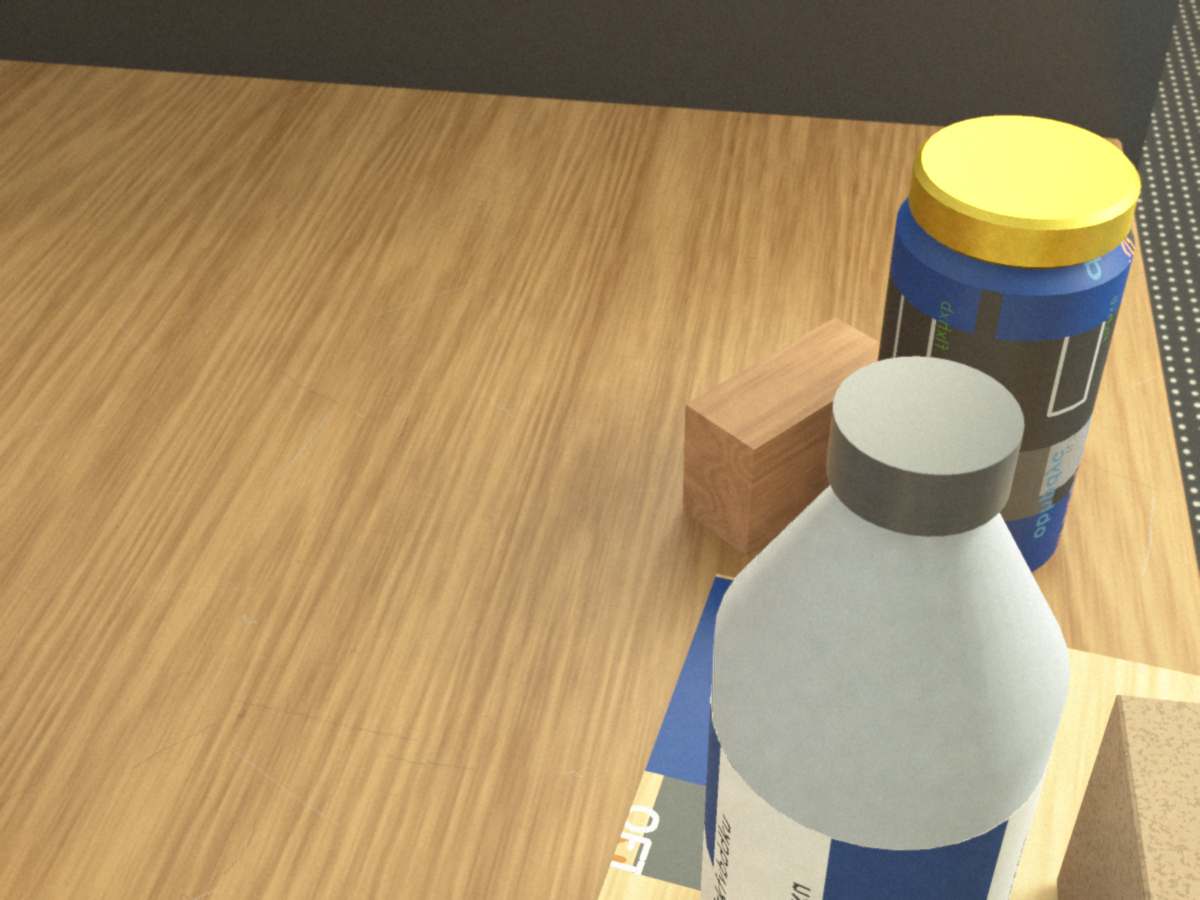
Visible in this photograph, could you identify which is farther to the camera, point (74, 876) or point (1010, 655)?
point (74, 876)

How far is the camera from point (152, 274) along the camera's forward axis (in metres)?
0.594

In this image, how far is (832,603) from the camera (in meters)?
0.243

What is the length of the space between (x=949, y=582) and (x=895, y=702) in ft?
0.072

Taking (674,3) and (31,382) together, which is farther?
(674,3)

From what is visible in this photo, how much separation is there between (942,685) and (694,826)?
0.161m

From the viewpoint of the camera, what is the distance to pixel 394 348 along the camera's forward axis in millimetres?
553

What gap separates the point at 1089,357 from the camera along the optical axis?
0.397m

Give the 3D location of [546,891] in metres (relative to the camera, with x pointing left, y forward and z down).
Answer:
(0.014, 0.373, 0.112)

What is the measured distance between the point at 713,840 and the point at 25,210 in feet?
1.547

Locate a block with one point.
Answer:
(768, 436)

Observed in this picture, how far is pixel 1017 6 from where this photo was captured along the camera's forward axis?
2.089ft

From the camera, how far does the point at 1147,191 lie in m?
2.468

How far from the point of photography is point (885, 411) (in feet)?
0.767

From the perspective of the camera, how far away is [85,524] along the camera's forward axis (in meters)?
0.481

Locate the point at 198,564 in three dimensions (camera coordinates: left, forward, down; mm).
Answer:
(128, 465, 36)

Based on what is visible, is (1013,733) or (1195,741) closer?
(1013,733)

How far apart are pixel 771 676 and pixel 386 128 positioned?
0.491 m
